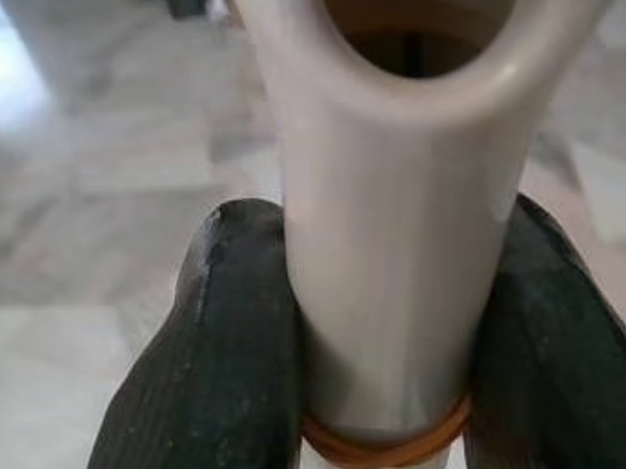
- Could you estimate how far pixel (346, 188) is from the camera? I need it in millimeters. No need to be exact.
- 63 millimetres
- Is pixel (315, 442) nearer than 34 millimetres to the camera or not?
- no
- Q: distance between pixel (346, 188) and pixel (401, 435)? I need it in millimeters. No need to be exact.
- 35 millimetres
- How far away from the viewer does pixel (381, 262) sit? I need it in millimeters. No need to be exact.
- 67 millimetres
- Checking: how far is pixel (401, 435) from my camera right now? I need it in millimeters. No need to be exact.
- 84 millimetres
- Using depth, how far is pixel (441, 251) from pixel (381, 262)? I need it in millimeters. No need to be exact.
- 5 millimetres
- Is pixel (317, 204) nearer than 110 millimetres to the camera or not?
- yes
